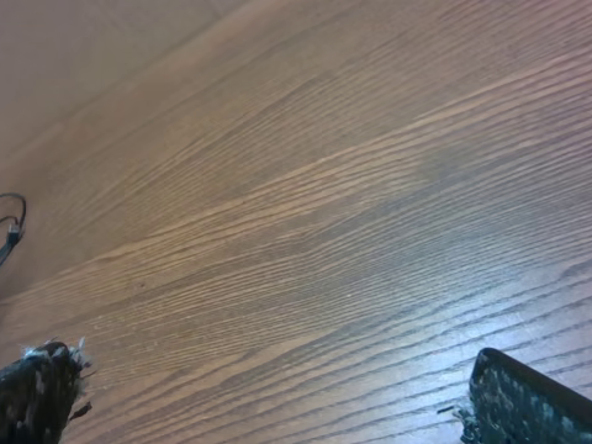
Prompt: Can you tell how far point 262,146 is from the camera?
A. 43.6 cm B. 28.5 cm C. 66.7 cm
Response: A

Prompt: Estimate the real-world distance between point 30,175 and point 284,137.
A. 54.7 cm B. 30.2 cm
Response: A

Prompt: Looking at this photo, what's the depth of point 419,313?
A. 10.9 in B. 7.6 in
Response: A

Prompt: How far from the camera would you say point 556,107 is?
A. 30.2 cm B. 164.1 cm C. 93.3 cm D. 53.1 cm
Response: A

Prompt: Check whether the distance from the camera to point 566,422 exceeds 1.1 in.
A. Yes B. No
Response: A

